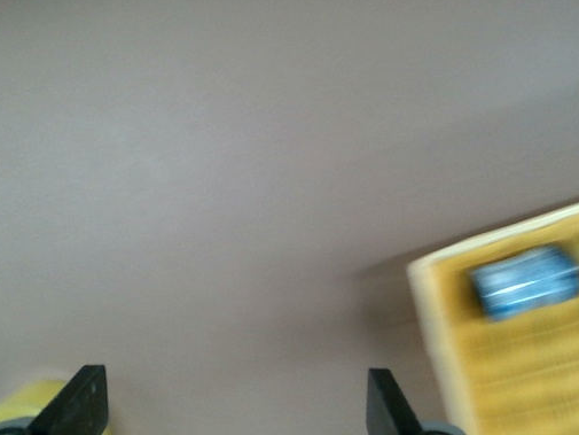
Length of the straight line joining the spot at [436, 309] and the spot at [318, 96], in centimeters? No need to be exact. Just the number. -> 21
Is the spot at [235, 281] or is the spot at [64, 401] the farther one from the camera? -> spot at [235, 281]
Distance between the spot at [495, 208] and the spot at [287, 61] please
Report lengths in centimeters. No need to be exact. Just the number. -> 23
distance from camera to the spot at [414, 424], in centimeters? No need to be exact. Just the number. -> 12
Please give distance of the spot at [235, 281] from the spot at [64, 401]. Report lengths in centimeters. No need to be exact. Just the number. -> 29
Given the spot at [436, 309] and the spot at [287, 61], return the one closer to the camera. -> spot at [436, 309]
